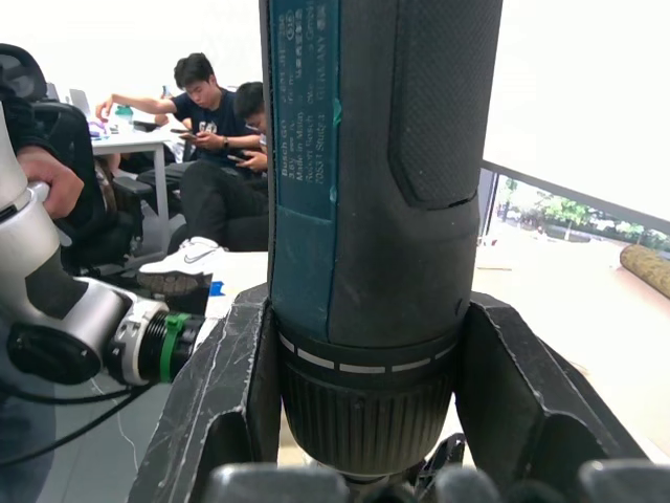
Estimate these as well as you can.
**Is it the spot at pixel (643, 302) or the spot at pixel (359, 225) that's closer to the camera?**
The spot at pixel (359, 225)

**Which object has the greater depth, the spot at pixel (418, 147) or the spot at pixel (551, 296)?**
The spot at pixel (551, 296)

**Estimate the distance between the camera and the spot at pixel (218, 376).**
6.1 centimeters

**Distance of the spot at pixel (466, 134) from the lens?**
6.3 centimeters

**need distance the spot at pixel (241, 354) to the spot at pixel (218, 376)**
0.5 centimeters

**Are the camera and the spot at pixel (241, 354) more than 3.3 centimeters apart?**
Yes

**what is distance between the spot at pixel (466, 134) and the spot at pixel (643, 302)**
63.4 centimeters

